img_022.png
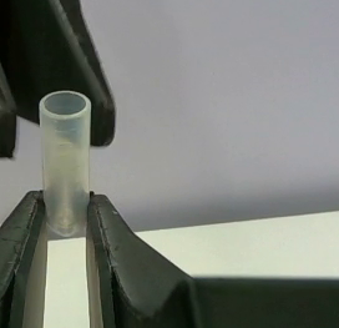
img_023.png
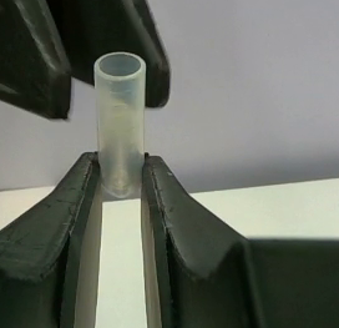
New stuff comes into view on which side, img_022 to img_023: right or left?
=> Left
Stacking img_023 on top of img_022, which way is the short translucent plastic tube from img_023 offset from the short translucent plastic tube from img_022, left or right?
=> Right
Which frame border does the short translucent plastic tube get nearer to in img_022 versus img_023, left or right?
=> Left
